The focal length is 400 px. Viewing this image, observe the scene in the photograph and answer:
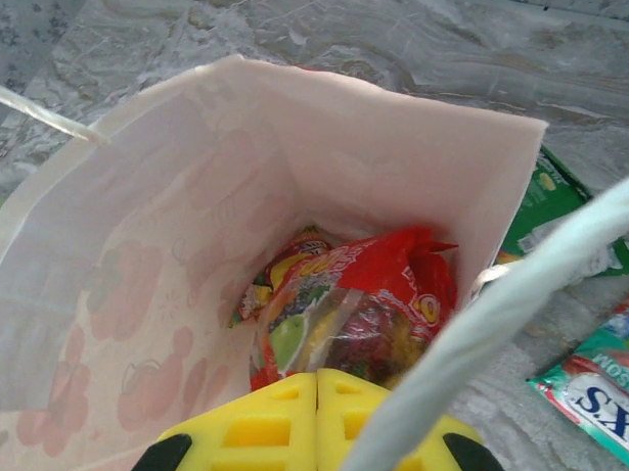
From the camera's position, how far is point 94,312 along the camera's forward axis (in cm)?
18.4

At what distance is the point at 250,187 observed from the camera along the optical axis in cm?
23.1

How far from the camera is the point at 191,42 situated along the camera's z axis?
1.689 feet

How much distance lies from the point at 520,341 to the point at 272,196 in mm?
253

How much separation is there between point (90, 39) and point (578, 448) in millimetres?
722

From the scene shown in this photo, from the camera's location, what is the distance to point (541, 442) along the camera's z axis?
12.52 inches

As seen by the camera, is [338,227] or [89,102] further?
[89,102]

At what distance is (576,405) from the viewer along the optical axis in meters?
0.30

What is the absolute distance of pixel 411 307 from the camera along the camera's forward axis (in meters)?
0.19

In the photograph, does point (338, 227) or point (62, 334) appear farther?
point (338, 227)

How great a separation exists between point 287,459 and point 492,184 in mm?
144

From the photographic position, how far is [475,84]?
0.43 meters

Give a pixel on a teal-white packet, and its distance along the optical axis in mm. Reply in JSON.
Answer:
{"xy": [597, 388], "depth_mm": 291}

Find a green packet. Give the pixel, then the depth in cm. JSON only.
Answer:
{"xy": [556, 204], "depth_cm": 33.6}

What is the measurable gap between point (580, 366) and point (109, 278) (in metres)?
0.33

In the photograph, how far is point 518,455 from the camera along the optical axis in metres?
0.32

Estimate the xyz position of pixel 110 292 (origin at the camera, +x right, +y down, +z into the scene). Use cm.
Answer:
(-9.9, 2.8, 19.2)

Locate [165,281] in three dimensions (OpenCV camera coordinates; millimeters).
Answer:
(-85, 26, 226)

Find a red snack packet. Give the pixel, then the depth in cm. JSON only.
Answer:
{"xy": [377, 300], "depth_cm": 19.0}
